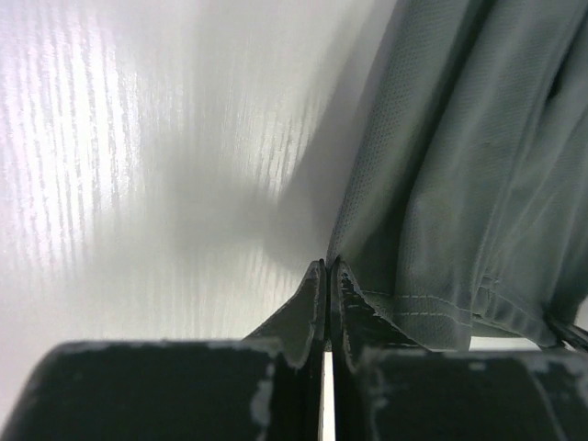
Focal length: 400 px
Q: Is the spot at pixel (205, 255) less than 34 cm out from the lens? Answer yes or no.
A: Yes.
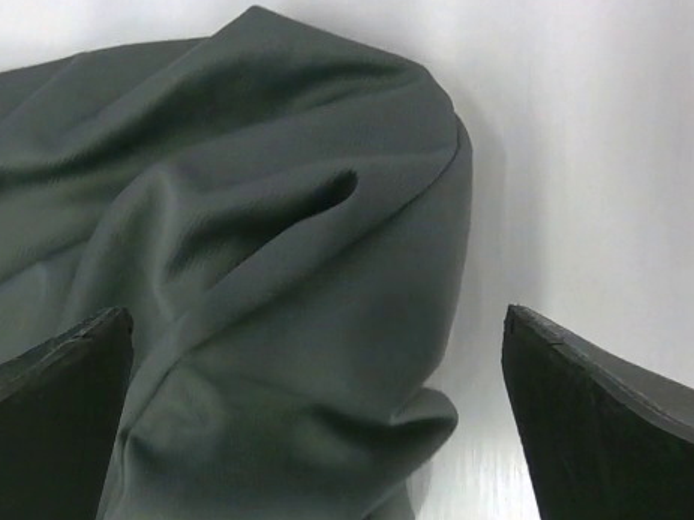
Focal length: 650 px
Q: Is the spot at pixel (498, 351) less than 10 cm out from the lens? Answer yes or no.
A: No.
